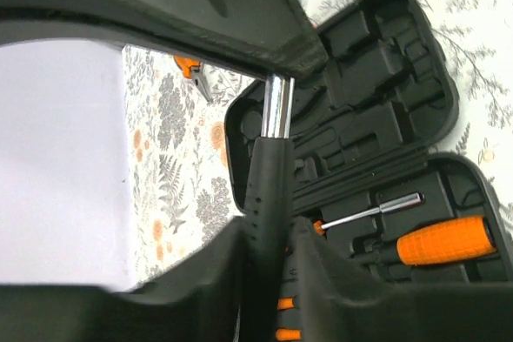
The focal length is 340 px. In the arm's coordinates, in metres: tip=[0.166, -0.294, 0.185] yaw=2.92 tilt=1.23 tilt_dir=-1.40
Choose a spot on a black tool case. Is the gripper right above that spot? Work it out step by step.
Black tool case: pixel (370, 115)
Spot straight below the gripper: (413, 230)
Gap right in the image ≈ -0.027 m
Gap up in the image ≈ 0.094 m
Image right, in the arm's axes = (cos(yaw), sin(yaw)) = (cos(2.92), sin(2.92)) = (-0.976, 0.220)
Image up, in the arm's axes = (-sin(yaw), cos(yaw)) = (-0.220, -0.976)
Move = gap right × image right + gap up × image up = -0.027 × (-0.976, 0.220) + 0.094 × (-0.220, -0.976) = (0.006, -0.098) m
Target = tip + move = (0.166, -0.294) + (0.006, -0.098) = (0.172, -0.392) m
Distance to move = √(0.006² + (-0.098)²) = 0.098 m
Lined up (within 0.02 m)? 0.098 ≥ 0.02, so no
